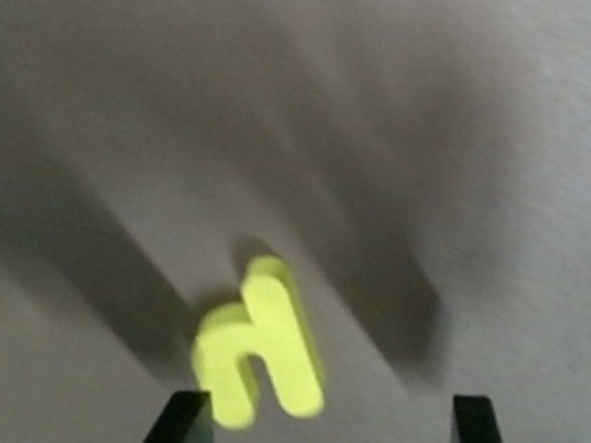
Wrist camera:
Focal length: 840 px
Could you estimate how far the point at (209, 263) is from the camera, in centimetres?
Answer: ~16.5 cm
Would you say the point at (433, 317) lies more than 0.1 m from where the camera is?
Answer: yes
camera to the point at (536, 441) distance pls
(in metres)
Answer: ~0.179 m
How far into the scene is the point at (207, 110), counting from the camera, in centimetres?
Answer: ~15.0 cm
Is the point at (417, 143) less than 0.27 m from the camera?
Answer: yes
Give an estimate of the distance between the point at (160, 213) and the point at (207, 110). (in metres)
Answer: ~0.023 m
